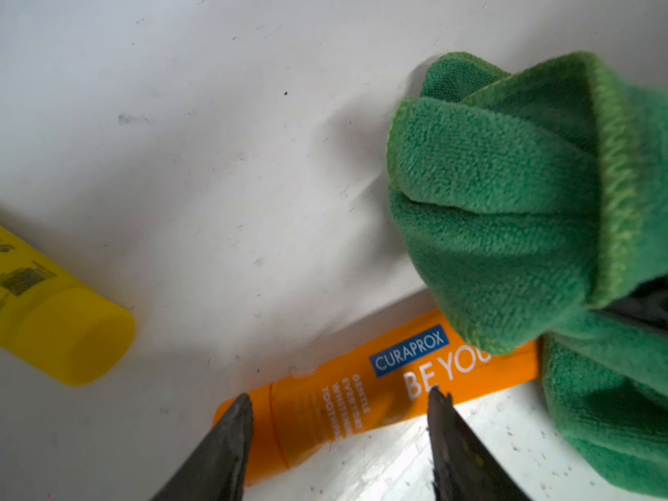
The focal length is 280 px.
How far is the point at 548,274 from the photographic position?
0.236 feet

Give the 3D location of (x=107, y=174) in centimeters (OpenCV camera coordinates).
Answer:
(-10.8, -3.4, 13.5)

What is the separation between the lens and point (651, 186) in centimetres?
6.1

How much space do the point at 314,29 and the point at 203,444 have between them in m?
0.173

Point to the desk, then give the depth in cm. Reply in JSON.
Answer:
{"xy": [199, 130], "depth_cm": 13.8}

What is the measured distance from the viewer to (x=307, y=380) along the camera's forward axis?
0.373 ft

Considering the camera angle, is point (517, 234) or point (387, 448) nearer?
point (517, 234)

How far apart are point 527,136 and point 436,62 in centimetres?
7.9

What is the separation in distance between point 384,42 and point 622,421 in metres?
0.183

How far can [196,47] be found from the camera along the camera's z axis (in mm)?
144

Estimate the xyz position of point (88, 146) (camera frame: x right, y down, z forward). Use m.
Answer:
(-0.119, -0.047, 0.136)

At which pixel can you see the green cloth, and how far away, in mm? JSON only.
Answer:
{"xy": [502, 208], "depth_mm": 78}

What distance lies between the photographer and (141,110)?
13.9cm

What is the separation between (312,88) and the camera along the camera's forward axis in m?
0.141

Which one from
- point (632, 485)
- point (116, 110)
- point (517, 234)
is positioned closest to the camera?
point (517, 234)

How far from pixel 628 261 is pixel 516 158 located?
1.33 inches

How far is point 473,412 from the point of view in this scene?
0.126 meters

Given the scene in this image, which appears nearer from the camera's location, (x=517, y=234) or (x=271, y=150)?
(x=517, y=234)

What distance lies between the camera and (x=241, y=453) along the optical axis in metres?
0.088

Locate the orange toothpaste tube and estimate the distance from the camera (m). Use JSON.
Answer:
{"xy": [376, 388], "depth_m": 0.110}
